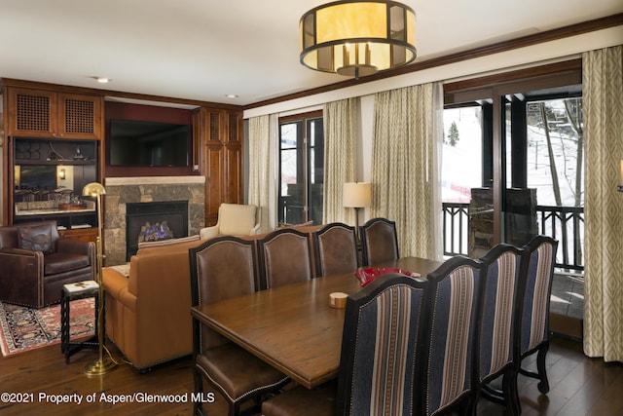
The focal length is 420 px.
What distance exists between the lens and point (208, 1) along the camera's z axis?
2922 millimetres

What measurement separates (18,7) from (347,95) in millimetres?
3504

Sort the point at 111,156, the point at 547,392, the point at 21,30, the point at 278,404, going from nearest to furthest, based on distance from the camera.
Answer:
the point at 278,404 < the point at 547,392 < the point at 21,30 < the point at 111,156

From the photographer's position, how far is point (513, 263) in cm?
222

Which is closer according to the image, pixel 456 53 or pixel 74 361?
pixel 74 361

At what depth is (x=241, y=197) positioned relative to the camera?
7594 millimetres

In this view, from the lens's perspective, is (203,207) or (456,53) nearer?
(456,53)

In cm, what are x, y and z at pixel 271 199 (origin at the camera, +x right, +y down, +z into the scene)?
(-68, -15, 700)

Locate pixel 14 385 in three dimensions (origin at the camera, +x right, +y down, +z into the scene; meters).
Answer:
(-2.02, 1.20, 2.83)

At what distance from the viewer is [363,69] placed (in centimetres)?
246

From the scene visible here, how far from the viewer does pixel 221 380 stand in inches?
80.4

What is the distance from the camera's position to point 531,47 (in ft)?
12.0

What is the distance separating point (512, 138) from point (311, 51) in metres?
2.76

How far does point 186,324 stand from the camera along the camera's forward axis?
314 centimetres

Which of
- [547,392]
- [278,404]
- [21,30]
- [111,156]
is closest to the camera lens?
[278,404]

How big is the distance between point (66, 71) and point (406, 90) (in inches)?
157

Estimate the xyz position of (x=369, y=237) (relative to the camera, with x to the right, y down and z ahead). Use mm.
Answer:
(482, 243, 3465)

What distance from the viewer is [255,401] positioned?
2504 millimetres

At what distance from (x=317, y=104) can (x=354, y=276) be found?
11.7 ft

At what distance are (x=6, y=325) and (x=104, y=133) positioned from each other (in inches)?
128

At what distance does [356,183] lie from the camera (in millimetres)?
4902

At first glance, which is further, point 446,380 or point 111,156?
point 111,156

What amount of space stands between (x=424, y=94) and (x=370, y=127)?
2.99 feet
